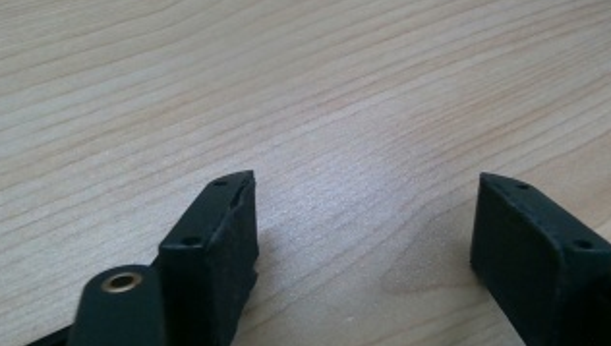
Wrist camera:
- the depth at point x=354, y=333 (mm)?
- 98 millimetres
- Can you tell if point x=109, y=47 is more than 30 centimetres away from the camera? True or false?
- false
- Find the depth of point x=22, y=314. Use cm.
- 10.4 centimetres
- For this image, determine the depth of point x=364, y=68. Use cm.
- 14.1 centimetres
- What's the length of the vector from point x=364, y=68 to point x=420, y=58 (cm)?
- 2.0 centimetres
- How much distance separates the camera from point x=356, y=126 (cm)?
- 12.9 centimetres
